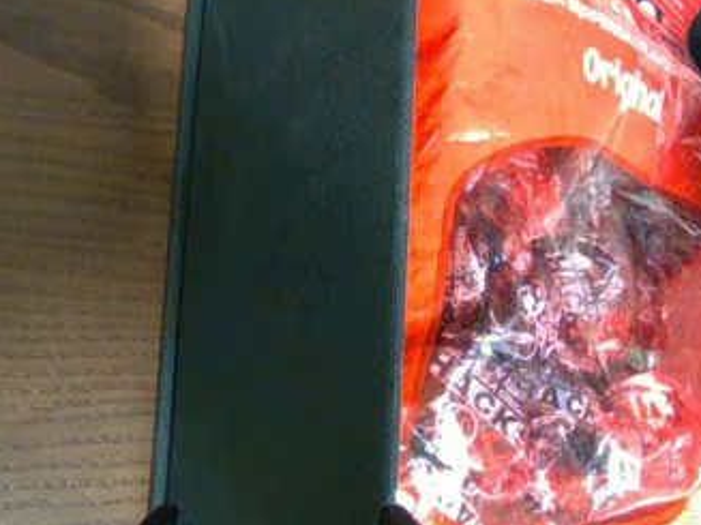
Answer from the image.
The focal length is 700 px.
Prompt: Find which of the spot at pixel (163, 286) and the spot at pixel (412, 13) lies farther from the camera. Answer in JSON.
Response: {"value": "spot at pixel (163, 286)"}

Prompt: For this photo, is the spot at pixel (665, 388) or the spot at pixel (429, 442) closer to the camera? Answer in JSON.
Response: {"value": "spot at pixel (429, 442)"}

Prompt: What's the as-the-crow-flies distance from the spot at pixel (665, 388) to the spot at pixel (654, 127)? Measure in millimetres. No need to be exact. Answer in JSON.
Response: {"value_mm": 55}

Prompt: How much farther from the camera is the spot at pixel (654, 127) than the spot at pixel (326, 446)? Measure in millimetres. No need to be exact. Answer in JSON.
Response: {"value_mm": 38}

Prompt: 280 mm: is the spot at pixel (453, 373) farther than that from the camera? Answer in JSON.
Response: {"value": false}

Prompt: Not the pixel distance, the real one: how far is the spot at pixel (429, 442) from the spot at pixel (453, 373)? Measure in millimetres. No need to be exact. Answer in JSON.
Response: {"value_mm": 13}

